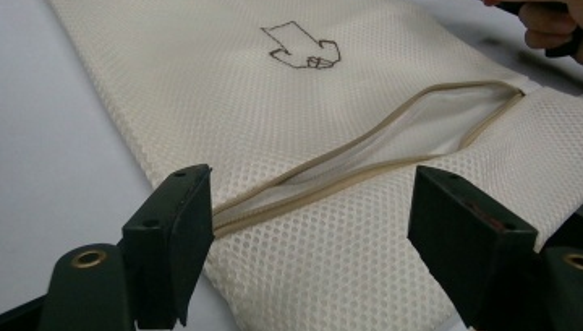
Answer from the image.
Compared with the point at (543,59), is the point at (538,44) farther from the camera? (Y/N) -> N.
